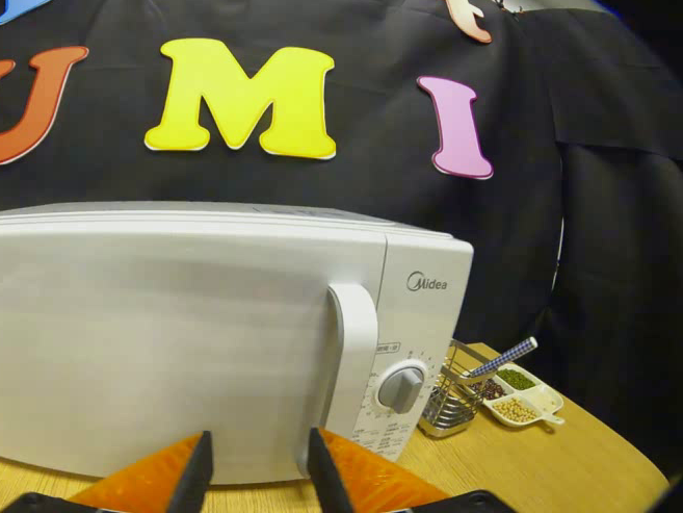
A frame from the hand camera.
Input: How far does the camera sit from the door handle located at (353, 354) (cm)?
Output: Maybe 16.2 centimetres.
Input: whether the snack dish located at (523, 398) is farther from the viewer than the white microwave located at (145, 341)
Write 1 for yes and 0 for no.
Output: 1
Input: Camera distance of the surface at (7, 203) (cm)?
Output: I'd estimate 33.0 centimetres.
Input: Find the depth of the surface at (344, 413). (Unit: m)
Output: Looks like 0.169 metres.
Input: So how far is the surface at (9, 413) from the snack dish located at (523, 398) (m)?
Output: Around 0.551 metres.
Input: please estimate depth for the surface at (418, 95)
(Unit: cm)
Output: Somewhere near 63.9 centimetres.
